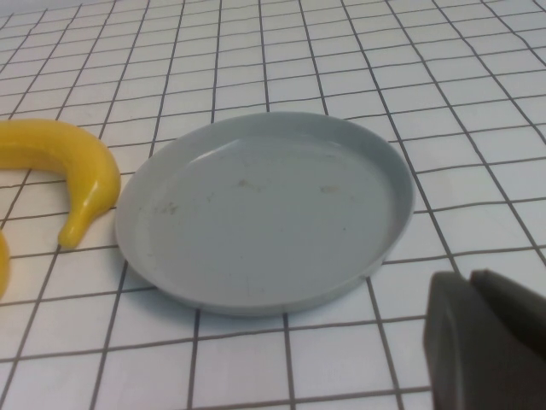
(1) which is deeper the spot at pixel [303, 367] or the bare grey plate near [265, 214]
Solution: bare grey plate near [265, 214]
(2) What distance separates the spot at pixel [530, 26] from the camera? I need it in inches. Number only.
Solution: 19.7
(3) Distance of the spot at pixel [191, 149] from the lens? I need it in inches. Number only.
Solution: 15.3
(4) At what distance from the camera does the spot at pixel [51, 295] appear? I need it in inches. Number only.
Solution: 12.3
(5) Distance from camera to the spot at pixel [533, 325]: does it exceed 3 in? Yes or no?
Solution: Yes.
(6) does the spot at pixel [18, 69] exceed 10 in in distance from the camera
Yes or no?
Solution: Yes.
